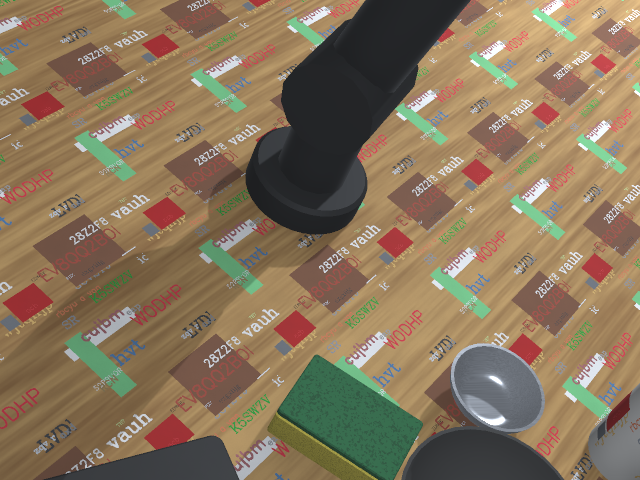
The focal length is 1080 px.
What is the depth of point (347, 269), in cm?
101.0
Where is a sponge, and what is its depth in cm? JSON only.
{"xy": [344, 424], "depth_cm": 85.8}
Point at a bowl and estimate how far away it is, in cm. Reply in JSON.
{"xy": [496, 388], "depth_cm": 97.2}
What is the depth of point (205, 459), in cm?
82.5
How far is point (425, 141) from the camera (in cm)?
116.2
